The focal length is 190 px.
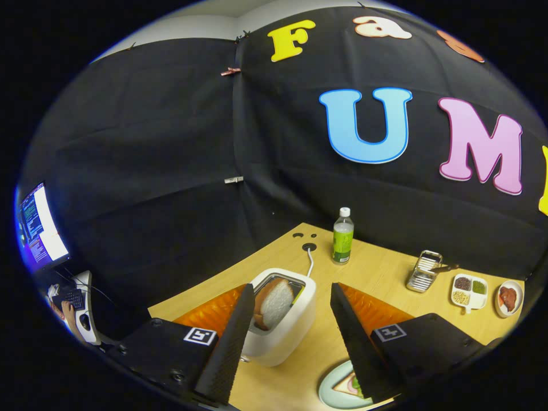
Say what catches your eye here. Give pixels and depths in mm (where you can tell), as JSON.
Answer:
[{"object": "green bottle", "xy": [343, 236], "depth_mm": 503}, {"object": "white toaster", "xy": [283, 337]}, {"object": "metal rack", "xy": [423, 271], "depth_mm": 338}, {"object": "wooden table", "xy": [379, 269], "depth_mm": 483}, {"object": "pale plate", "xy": [329, 394]}, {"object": "small plate", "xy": [509, 298]}]

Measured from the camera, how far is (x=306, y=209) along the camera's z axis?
834 millimetres

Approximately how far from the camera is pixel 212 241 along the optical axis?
2.909 ft

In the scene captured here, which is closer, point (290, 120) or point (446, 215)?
point (446, 215)

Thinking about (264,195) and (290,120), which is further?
(264,195)

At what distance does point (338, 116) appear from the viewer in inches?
22.32

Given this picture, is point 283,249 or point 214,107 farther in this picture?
point 214,107

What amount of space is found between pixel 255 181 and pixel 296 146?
11.79 inches

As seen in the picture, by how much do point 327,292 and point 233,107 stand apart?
3.275ft

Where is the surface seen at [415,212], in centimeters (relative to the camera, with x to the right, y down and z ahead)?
(46.3, 2.2, 48.8)

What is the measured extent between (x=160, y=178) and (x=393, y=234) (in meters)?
0.952

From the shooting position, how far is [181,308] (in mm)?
398

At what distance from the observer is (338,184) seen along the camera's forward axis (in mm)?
673

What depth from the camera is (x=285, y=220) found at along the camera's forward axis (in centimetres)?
95.7

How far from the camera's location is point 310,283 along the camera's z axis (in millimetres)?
291

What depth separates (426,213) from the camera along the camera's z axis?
18.06 inches

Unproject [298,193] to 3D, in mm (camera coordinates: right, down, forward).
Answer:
(108, -61, 833)

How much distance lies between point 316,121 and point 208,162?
51.3 centimetres
